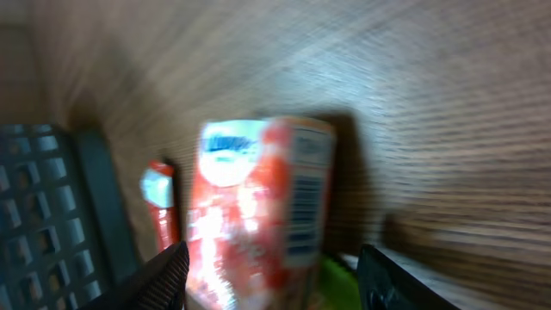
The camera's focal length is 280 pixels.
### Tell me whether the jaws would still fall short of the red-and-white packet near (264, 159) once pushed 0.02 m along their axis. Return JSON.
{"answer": false}

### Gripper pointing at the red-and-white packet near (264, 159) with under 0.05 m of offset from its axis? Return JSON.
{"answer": true}

